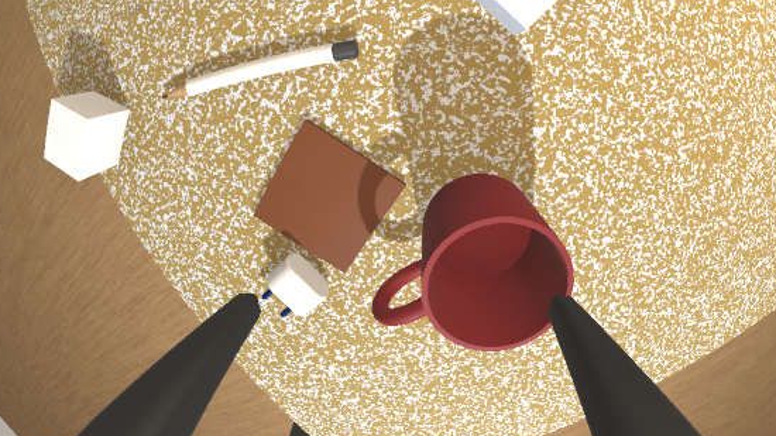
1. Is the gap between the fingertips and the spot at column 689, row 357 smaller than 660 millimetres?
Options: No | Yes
Yes
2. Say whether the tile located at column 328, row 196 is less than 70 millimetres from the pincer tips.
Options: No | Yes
No
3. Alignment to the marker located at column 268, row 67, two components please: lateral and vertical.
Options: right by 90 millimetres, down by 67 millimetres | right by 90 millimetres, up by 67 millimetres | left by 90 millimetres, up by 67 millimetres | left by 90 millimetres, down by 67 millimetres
left by 90 millimetres, up by 67 millimetres
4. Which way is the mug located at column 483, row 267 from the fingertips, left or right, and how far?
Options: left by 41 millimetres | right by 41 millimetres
right by 41 millimetres
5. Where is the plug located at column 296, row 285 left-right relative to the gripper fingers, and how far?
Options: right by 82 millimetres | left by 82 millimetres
left by 82 millimetres
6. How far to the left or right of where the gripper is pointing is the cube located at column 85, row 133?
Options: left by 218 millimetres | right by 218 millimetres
left by 218 millimetres
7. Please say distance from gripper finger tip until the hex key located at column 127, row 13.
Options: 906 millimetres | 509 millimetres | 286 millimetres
286 millimetres
